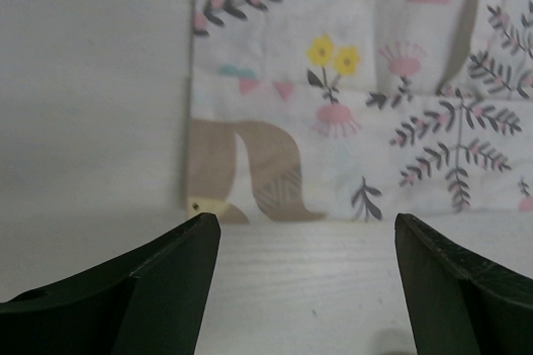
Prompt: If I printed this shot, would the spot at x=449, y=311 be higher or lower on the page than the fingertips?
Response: lower

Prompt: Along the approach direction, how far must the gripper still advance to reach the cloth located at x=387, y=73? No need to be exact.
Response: about 9 centimeters

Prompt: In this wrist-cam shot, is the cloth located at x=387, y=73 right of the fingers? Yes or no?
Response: yes

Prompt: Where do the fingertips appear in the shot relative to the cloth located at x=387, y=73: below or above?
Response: below

